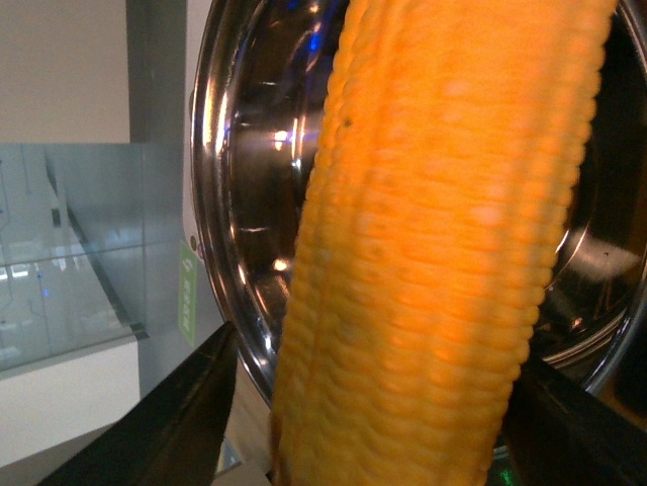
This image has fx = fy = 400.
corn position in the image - (x=436, y=243)
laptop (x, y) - Not in view
